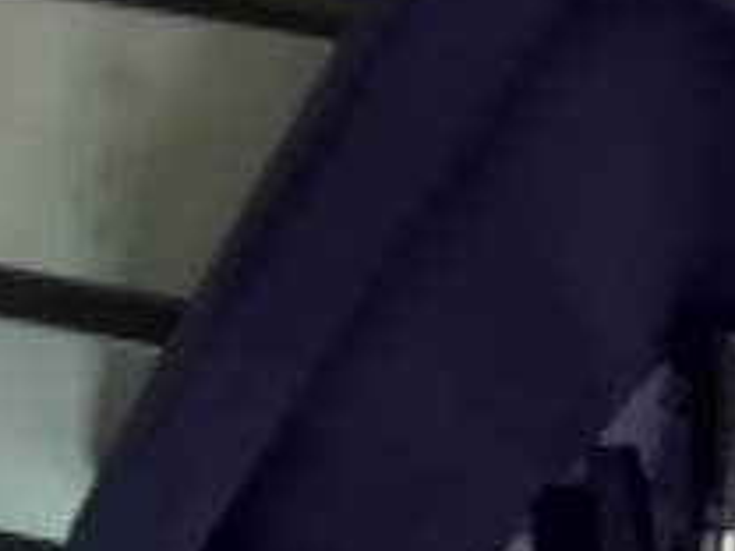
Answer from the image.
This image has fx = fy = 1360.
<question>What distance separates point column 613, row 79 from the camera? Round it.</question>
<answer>Close to 16cm.</answer>
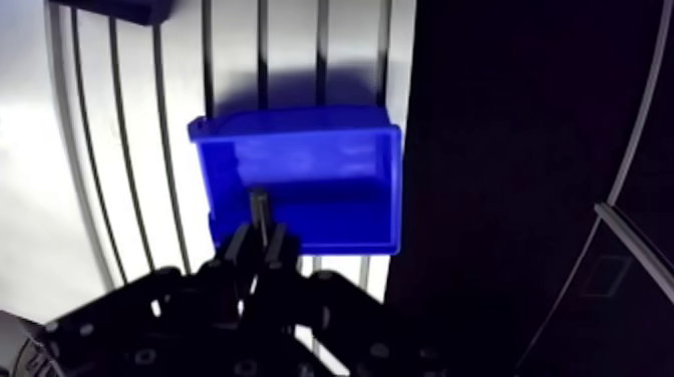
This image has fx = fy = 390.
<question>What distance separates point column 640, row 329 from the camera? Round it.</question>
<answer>Close to 167cm.</answer>
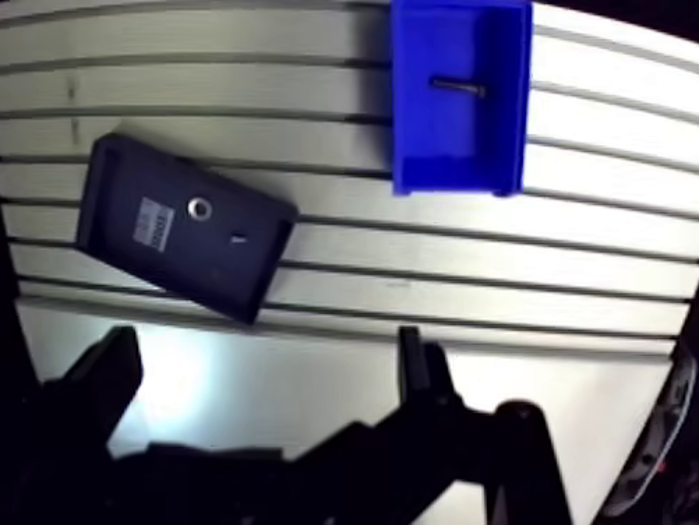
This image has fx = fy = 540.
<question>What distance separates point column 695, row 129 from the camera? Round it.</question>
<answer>Close to 43cm.</answer>
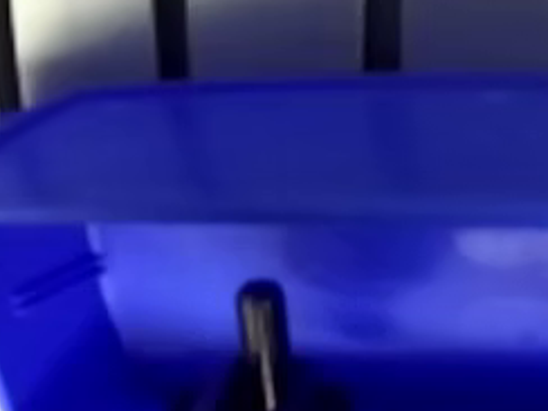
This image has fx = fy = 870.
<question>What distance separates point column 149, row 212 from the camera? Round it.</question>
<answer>Close to 13cm.</answer>
